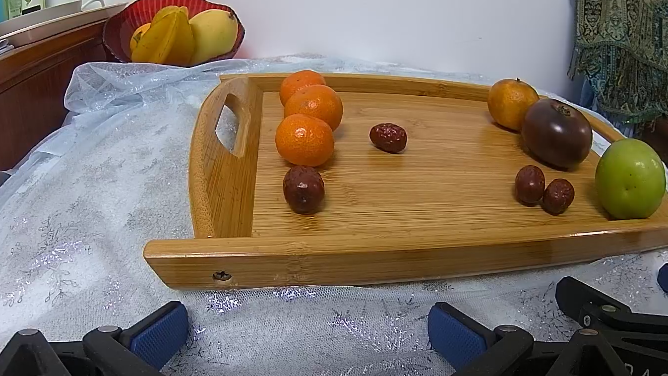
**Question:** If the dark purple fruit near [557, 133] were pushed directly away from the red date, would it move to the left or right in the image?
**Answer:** right

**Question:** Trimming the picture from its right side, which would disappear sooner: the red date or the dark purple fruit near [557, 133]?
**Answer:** the dark purple fruit

